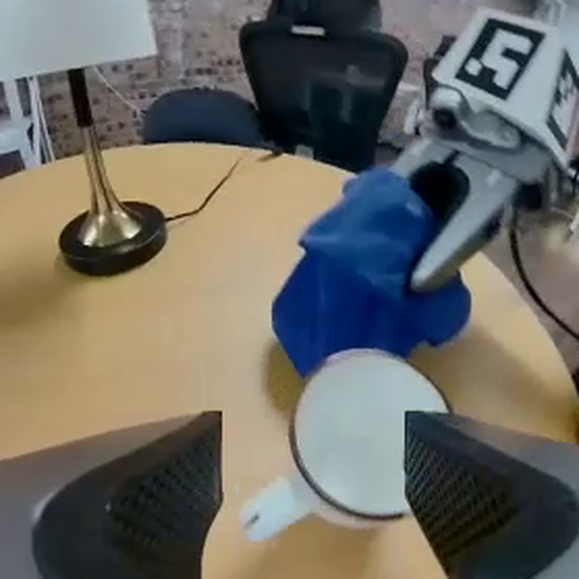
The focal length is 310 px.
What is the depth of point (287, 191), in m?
0.511
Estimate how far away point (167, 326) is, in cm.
27.2
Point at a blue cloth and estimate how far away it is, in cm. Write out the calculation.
Pixel: (343, 299)
Opposite edges: (272, 318), (421, 249)
Apparent span = √((421 - 272)² + (318 - 249)²) = 164 px
Physical span ≈ 11.6 cm
Distance from the camera = focal length · physical span / apparent span = 310 · 11.6 / 164 = 21.9 cm
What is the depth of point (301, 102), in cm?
91.6
